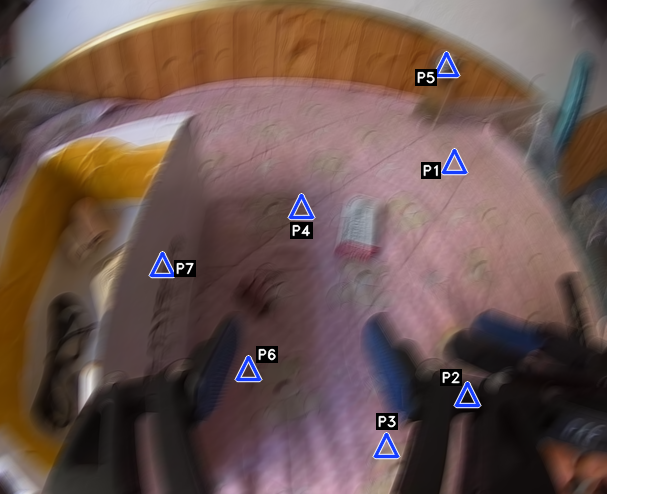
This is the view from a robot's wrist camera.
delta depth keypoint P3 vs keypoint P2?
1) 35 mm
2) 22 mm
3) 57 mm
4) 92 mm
4) 92 mm
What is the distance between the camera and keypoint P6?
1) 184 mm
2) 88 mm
1) 184 mm
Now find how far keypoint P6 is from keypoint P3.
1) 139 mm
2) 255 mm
1) 139 mm
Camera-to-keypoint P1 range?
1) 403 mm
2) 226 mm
1) 403 mm
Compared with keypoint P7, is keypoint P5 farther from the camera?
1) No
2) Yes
2) Yes
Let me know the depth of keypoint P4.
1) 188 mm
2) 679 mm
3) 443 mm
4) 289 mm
4) 289 mm
